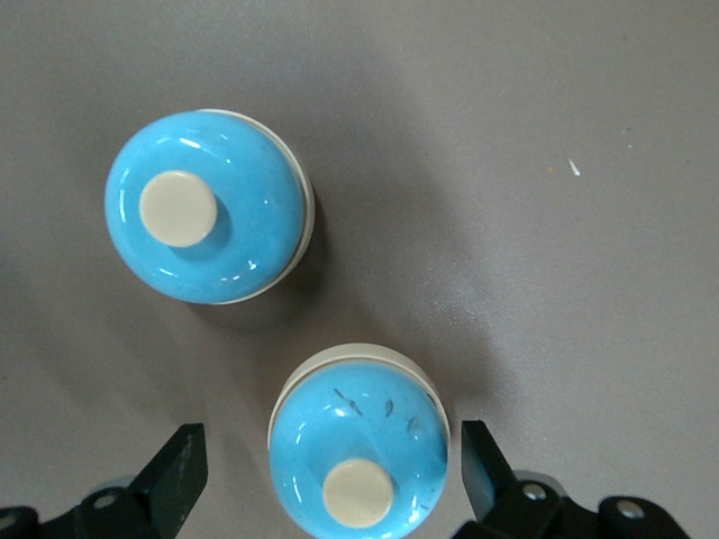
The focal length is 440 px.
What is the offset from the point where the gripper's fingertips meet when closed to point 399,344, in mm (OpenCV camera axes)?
(24, -33, -7)

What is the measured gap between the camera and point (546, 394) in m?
0.158

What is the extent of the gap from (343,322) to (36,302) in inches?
4.38

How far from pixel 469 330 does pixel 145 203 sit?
0.111m

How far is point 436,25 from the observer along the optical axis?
0.147m

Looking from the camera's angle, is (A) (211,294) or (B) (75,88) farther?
(B) (75,88)

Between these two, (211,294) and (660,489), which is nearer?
(211,294)

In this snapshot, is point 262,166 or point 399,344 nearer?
point 262,166

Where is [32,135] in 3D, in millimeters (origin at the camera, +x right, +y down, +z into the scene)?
(-115, -48, 150)

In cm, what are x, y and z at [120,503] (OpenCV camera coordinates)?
(-5.7, 5.5, 10.2)

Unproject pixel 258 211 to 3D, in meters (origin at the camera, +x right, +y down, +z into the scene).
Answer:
(-0.029, -0.017, 0.121)

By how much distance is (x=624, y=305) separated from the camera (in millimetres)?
155

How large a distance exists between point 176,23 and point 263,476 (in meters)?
0.164

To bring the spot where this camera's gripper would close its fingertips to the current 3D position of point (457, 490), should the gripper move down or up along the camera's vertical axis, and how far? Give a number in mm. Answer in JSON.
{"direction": "down", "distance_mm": 22}

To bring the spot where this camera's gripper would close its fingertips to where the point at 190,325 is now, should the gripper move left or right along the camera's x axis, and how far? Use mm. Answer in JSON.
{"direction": "left", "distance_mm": 51}

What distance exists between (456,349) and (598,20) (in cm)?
12.3

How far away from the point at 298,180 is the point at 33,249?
10.2 cm

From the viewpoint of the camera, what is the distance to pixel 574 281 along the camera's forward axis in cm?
15.5

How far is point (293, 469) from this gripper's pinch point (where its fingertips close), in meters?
0.039

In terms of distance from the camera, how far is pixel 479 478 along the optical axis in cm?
12.6

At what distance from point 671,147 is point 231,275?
15.4 cm

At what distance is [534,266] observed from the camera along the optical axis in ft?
0.506

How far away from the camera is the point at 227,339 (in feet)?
0.516

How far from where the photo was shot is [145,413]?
0.160m

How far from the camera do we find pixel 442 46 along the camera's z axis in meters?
0.148
